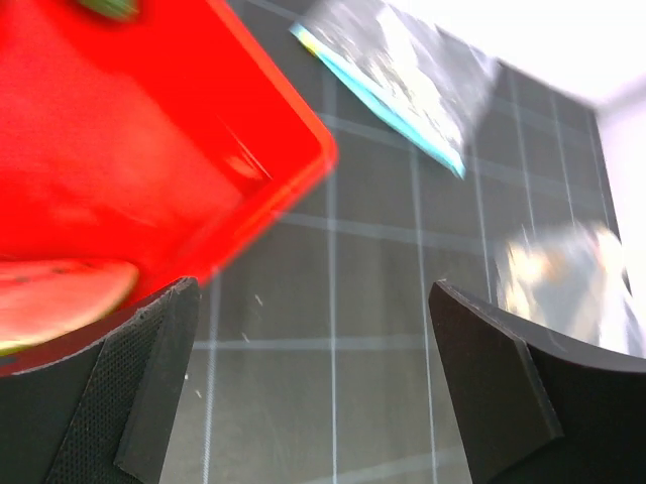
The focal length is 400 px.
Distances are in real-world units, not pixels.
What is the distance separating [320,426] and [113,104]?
298 millimetres

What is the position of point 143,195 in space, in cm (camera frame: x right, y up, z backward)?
(-13.3, 3.6, -29.1)

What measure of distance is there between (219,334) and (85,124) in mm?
180

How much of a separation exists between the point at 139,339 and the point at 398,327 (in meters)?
0.311

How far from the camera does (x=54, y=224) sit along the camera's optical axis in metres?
0.259

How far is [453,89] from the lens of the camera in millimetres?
481

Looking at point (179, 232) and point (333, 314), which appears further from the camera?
point (333, 314)

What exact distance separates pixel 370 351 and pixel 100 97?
0.302 meters

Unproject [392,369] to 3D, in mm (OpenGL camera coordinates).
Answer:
(63, -117, -368)

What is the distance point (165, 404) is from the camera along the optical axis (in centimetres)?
11.6

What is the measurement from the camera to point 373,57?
0.415 metres

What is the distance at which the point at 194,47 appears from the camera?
30.2 cm

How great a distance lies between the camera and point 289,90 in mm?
283

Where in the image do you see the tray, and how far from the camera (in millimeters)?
(152, 171), 298 millimeters

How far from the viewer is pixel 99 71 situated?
294 millimetres

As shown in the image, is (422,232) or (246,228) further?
(422,232)

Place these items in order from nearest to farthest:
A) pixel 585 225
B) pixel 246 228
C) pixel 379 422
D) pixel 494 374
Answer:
pixel 494 374 < pixel 246 228 < pixel 379 422 < pixel 585 225

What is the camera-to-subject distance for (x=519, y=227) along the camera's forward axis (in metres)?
0.517
